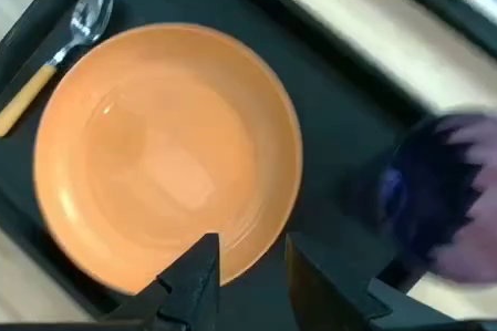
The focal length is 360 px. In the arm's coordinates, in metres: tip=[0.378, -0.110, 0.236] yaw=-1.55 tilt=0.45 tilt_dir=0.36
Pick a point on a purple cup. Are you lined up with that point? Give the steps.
Purple cup: at (482, 196)
Where the gripper would land: (273, 220)
Offset right in the image ≈ 0.118 m
Offset up in the image ≈ 0.018 m
Image right, in the arm's axes = (cos(yaw), sin(yaw)) = (cos(-1.55), sin(-1.55)) = (0.021, -1.000)
Image up, in the arm's axes = (-sin(yaw), cos(yaw)) = (1.000, 0.021)
Move = offset right · image right + offset up · image up = 0.118 · (0.021, -1.000) + 0.018 · (1.000, 0.021) = (0.020, -0.118) m
Target = tip + move = (0.378, -0.110) + (0.020, -0.118) = (0.398, -0.228) m
Length of the move = √(0.020² + (-0.118)²) = 0.120 m
Lined up (within 0.02 m)? 0.120 ≥ 0.02, so no
